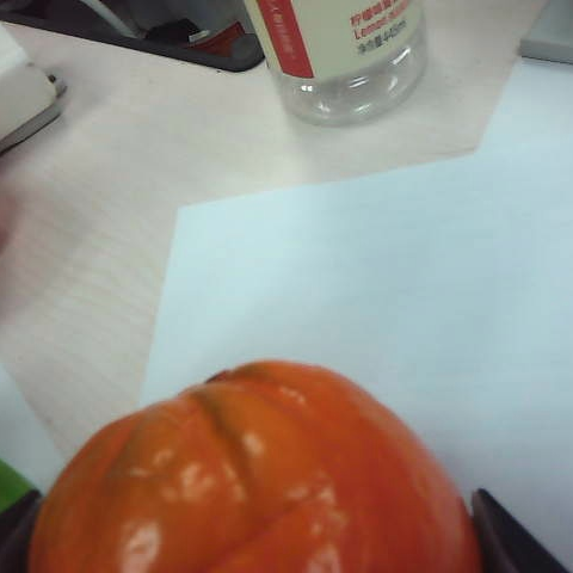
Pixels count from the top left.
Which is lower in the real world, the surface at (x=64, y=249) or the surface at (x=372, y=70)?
It's the surface at (x=64, y=249).
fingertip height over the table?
I'd estimate 5.2cm.
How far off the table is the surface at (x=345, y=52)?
It's 3.2cm up.
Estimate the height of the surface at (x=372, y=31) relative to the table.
Its height is 3.5cm.
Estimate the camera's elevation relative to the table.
The camera is at 14.7cm.
